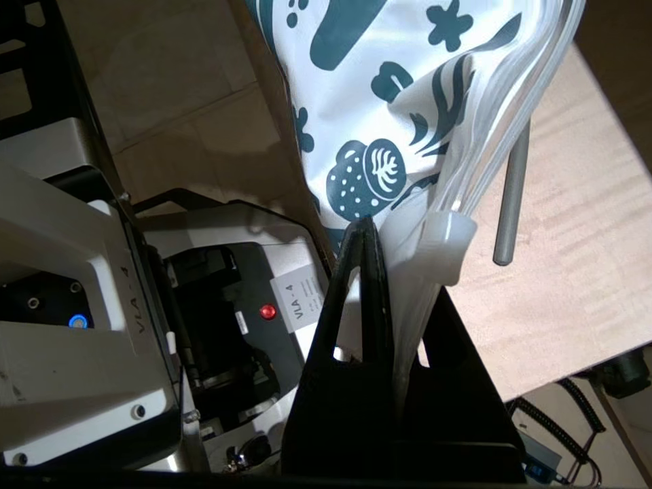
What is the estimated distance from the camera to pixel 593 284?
26.0 cm

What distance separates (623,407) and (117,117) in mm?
1372

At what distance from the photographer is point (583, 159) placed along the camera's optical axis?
0.907 ft

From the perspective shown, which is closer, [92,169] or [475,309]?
[475,309]

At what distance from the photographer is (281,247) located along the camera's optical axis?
0.807 m

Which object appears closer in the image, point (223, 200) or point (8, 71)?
point (8, 71)

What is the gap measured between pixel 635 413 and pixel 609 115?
80.2 cm

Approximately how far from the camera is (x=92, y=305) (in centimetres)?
37.2

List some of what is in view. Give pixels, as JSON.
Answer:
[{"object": "white zip slider", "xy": [449, 248]}]

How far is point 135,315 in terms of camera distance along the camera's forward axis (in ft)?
1.205

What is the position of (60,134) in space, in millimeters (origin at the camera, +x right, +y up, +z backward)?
(-242, 101, -409)

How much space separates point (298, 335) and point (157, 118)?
73.7 cm

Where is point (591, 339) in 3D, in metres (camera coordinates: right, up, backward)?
(0.158, -0.057, -0.254)

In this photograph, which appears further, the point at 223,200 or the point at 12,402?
the point at 223,200

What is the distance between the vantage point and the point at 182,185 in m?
1.113

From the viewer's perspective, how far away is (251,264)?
0.818 meters

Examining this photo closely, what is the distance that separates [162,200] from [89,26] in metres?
0.727

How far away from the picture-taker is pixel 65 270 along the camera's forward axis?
345mm
